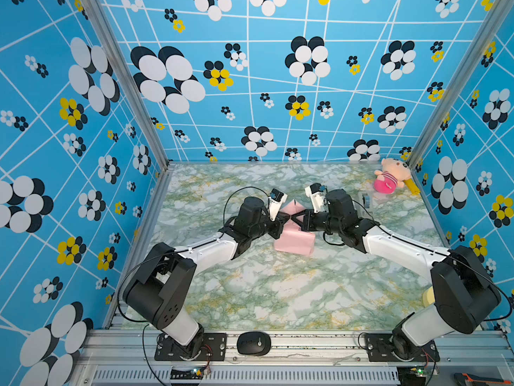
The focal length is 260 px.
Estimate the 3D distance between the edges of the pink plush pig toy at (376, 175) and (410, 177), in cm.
15.2
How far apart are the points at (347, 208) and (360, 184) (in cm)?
51.1
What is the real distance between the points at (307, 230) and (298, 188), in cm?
40.5
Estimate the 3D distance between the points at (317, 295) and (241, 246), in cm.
35.4
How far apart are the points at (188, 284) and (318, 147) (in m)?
0.900
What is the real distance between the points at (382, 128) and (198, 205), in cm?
85.7
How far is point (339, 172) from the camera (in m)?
1.196
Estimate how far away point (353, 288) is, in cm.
86.4
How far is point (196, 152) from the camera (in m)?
1.236
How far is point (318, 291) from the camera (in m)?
0.859
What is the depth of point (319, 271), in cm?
90.3
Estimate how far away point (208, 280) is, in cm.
88.2
